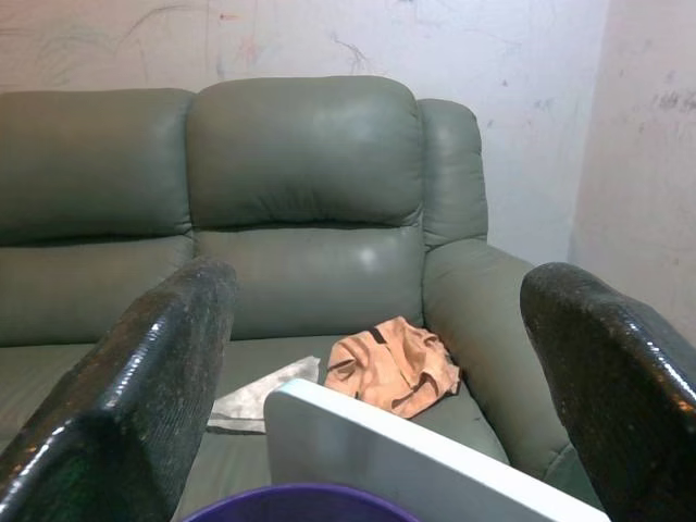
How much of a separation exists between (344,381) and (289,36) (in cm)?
92.2

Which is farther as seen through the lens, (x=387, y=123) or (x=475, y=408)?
(x=387, y=123)

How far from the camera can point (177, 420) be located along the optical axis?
0.069m

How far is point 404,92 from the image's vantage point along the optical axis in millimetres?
1049

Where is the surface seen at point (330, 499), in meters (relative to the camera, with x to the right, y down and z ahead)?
(-0.012, 0.207, 0.371)

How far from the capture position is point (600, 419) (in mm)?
71

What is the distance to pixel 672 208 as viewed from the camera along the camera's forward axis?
0.948m

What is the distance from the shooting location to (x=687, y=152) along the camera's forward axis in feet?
2.982

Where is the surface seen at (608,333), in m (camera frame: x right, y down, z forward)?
(0.041, 0.012, 0.068)

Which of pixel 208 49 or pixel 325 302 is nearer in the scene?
pixel 325 302

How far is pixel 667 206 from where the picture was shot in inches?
37.87

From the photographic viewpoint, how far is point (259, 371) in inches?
33.38

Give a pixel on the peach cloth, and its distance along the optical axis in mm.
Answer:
(388, 367), 803 mm

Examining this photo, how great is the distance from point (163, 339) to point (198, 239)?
1.021 meters

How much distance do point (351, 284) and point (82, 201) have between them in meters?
0.637

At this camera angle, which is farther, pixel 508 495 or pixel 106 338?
pixel 508 495

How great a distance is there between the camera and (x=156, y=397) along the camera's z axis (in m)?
0.062

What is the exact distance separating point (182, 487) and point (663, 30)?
1.273 m
